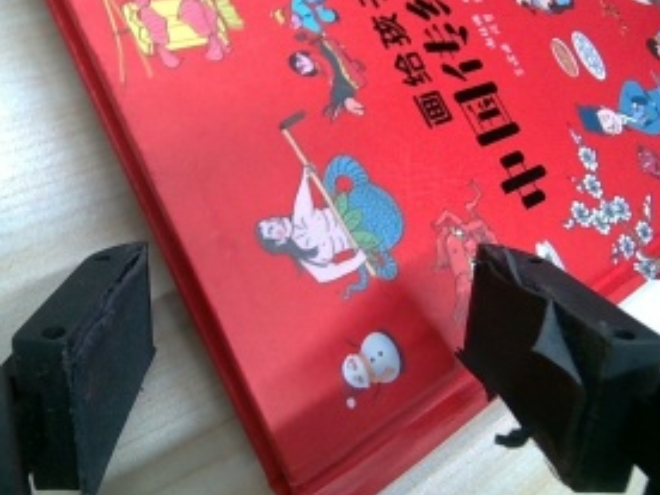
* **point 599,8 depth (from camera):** 7.6 inches.
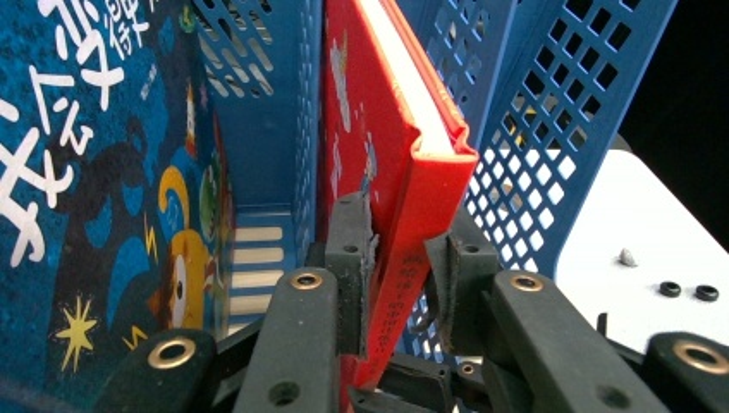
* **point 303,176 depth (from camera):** 9.2 inches.
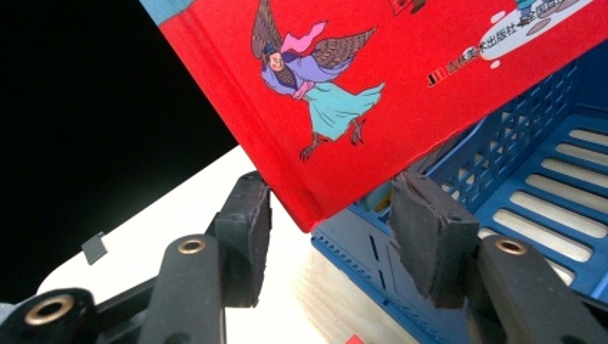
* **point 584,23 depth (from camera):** 3.6 inches.
